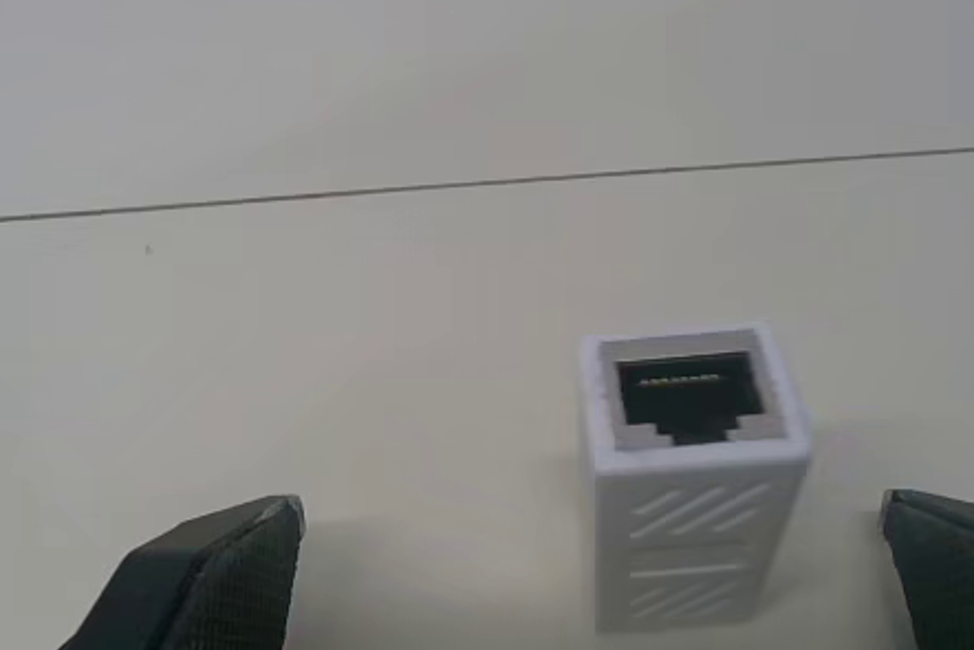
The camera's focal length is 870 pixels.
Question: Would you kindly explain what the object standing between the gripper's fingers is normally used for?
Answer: It is normally used to join network cables by plugging them into its sockets.

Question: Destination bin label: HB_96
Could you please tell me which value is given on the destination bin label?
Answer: The destination bin label gives the value HB_96.

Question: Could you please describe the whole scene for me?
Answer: A small white block-shaped coupler with an open socket on top stands upright on a pale, smooth surface. The dark fingers of a gripper reach in from the lower left and lower right, on either side of it. Apart from a thin dark line across the surface, the rest of the view is mostly empty.

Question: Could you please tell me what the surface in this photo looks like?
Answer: It is a plain, smooth, pale surface with a thin dark line running across it.

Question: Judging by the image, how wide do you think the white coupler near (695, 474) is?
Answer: 21 mm

